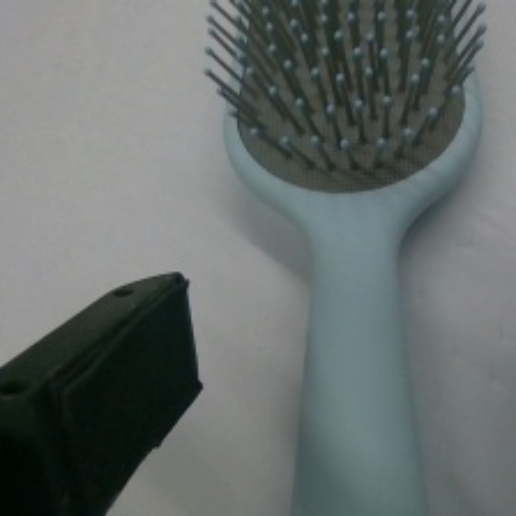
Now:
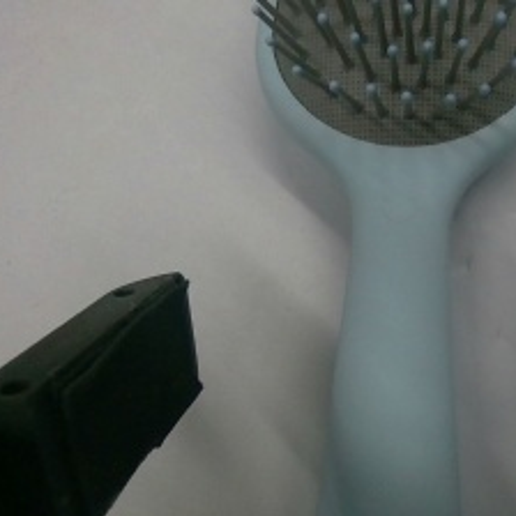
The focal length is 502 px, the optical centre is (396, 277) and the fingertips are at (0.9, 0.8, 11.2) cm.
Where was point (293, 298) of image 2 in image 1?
[264, 339]
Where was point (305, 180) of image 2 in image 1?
[272, 238]
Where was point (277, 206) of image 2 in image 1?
[248, 261]
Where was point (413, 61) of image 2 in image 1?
[352, 124]
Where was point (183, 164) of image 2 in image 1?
[162, 234]
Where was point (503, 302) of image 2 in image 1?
[455, 325]
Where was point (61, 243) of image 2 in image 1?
[48, 309]
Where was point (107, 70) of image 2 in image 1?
[95, 162]
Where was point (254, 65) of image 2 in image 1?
[223, 144]
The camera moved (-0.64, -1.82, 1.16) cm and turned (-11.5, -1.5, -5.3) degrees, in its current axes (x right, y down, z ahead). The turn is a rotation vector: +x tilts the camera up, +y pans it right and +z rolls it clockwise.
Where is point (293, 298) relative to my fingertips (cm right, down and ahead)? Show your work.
Match in image 1: (264, 339)
Lens distortion: small
With the camera's turn undone = (264, 339) rotated by (11.5, 1.5, 5.3) degrees = (278, 226)
Parallax in y = 226 − 298 = -72 px
Pixels from centre = 226 − 277 = -51 px
Depth = (focal length × move down − pixels from centre × move ahead) / parallax = (502 × (-1.82) − (-51) × 1.16) / (-72) = (-913.64 − (-59.16)) / (-72) = -854.48 / (-72) = 11.9 cm
Right of the camera = (x − centre x) × depth / focal length = (293 − 396) × 11.9 / 502 = -2.4 cm
Down from the camera = (y − centre y) × depth / focal length = (298 − 277) × 11.9 / 502 = 0.5 cm
From the fingertips = (right, down, depth) − fingertips = (-2.4, 0.5, 11.9) − (0.9, 0.8, 11.2) = (-3.3, -0.3, 0.7) cm
Between the fingers? maybe
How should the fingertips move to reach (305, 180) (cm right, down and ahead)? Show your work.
Match in image 1: (272, 238)
Lens distortion: small
With the camera's turn undone = (272, 238) rotated by (11.5, 1.5, 5.3) degrees = (290, 123)
Parallax in y = 123 − 180 = -57 px
Pixels from centre = 123 − 277 = -154 px
Depth = (focal length × move down − pixels from centre × move ahead) / parallax = (502 × (-1.82) − (-154) × 1.16) / (-57) = (-913.64 − (-178.64)) / (-57) = -735 / (-57) = 12.9 cm
Right of the camera = (x − centre x) × depth / focal length = (305 − 396) × 12.9 / 502 = -2.3 cm
Down from the camera = (y − centre y) × depth / focal length = (180 − 277) × 12.9 / 502 = -2.5 cm
From the fingertips = (right, down, depth) − fingertips = (-2.3, -2.5, 12.9) − (0.9, 0.8, 11.2) = (-3.2, -3.3, 1.7) cm
Between the fingers? no
